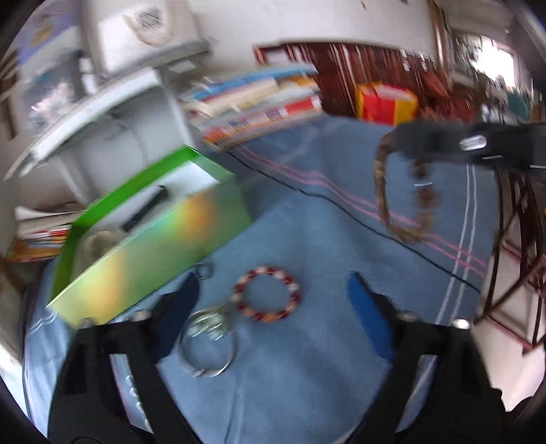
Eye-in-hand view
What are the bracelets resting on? A table covered with a blue cloth
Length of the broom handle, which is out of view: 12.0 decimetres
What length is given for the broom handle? 12.0 decimetres
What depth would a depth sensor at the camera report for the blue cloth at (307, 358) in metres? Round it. 0.13 metres
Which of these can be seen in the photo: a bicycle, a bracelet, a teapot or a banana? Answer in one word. Bracelet
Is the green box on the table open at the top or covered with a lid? The green box is open at the top.
